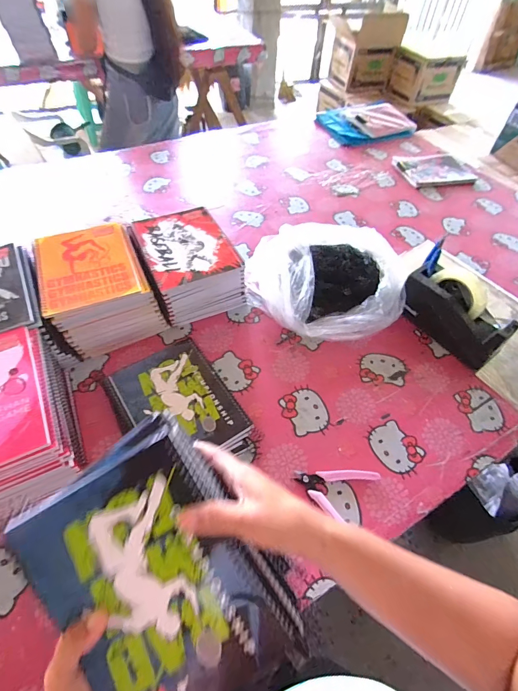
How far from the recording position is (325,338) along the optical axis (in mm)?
656

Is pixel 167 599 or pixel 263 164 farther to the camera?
pixel 263 164

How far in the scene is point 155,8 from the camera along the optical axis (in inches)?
51.14

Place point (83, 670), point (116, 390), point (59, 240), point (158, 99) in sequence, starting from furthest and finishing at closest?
1. point (158, 99)
2. point (59, 240)
3. point (116, 390)
4. point (83, 670)

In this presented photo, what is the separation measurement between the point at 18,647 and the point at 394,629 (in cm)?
41.3

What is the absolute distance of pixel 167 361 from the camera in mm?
581

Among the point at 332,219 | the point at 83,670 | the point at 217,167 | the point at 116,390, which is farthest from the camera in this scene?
the point at 217,167

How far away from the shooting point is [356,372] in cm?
63.2

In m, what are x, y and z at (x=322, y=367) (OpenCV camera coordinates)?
(0.115, 0.040, 0.633)

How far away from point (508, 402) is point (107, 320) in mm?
711

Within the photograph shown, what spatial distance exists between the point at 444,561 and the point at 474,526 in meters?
0.264

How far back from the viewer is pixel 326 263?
716 millimetres

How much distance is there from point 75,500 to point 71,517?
14mm

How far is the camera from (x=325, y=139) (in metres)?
1.176

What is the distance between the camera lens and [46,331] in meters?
0.535

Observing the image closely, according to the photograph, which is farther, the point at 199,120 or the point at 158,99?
the point at 199,120

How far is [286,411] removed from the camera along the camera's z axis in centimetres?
57.7

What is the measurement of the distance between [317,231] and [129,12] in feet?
4.154

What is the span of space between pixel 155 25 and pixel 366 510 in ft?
5.817

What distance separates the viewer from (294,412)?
1.892 feet

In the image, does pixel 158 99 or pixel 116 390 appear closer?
pixel 116 390

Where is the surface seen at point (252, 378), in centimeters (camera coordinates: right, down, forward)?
(-1.2, 5.7, 61.0)

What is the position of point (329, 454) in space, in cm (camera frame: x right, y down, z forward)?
(10.9, 17.0, 53.9)
